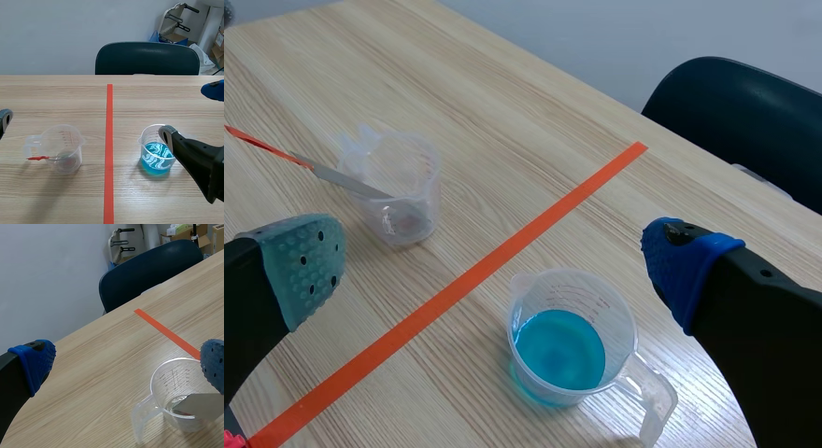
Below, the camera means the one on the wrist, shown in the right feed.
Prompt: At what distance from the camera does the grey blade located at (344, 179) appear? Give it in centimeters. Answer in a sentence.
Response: Measured from the camera, the grey blade located at (344, 179) is 32.4 cm away.

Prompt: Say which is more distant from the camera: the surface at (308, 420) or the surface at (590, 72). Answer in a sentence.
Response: Of the surface at (308, 420) and the surface at (590, 72), the one farther from the camera is the surface at (590, 72).

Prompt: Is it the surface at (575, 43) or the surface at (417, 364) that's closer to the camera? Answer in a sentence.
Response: Between the surface at (575, 43) and the surface at (417, 364), the one that comes first in depth is the surface at (417, 364).

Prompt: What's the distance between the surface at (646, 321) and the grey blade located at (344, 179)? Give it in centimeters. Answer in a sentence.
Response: Measured point to point, the surface at (646, 321) and the grey blade located at (344, 179) are 31.5 cm apart.

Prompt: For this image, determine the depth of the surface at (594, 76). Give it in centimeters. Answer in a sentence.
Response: The depth of the surface at (594, 76) is 105.1 cm.

